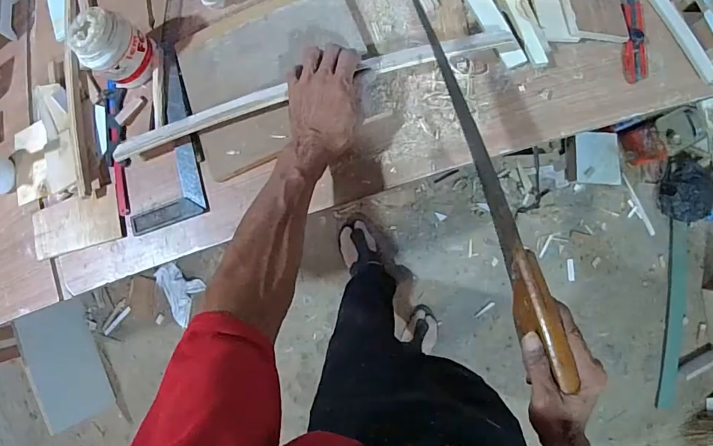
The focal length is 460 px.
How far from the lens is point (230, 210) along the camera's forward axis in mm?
569

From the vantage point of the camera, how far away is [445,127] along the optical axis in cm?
54.6

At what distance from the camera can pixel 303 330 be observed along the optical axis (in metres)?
1.332

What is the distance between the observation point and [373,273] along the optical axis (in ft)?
3.739

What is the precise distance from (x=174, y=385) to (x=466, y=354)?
1.091 meters

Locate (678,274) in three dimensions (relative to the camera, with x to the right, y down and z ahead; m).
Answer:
(1.036, 0.156, 1.215)

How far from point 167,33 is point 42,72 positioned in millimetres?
262

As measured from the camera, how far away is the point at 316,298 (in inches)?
51.63

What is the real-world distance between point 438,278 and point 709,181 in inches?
38.00

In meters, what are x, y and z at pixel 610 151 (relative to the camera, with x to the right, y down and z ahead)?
(0.739, -0.215, 1.189)

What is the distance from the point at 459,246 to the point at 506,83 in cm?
77.9

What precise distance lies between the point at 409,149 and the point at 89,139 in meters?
0.452

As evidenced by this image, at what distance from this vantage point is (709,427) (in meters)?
1.169

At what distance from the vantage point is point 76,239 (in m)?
0.586

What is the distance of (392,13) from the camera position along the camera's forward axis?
558 millimetres

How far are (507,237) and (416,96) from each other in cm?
22.6

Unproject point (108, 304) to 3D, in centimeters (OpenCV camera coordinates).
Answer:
(-83.7, 26.5, 137.8)

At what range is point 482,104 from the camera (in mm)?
543
